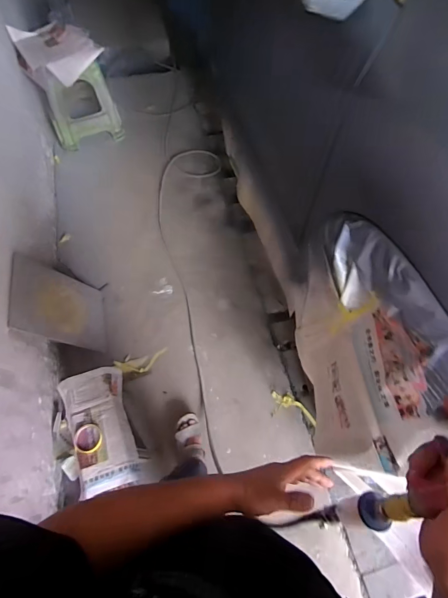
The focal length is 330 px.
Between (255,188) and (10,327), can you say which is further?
(255,188)

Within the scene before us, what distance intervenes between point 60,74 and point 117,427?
177.4cm

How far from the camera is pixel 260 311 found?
5.007ft

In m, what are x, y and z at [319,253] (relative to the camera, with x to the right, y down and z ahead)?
(0.281, -0.134, 0.970)

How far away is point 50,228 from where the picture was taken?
165.7cm

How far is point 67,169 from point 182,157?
681 millimetres

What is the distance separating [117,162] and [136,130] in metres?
0.238

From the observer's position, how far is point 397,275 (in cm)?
65.5

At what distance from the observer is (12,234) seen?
1211 mm

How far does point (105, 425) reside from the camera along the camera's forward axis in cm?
108.1

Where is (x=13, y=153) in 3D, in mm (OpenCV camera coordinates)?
(-869, -600, 1367)

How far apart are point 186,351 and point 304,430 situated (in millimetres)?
597

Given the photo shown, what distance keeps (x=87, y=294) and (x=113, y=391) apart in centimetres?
46.8

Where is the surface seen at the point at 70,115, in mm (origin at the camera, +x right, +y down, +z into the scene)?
(-857, -1024, 1845)

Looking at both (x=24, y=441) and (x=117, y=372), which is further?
(x=117, y=372)

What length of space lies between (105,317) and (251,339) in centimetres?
65.6

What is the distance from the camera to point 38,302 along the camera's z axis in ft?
4.164

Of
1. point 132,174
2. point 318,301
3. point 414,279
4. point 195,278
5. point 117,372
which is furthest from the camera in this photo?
point 132,174

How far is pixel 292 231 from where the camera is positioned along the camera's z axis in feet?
4.189

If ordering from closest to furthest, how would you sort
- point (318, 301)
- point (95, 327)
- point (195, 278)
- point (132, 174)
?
point (318, 301) < point (95, 327) < point (195, 278) < point (132, 174)

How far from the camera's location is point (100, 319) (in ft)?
4.740

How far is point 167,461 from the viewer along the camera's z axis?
1.252 metres

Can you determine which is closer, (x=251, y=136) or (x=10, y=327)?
(x=10, y=327)
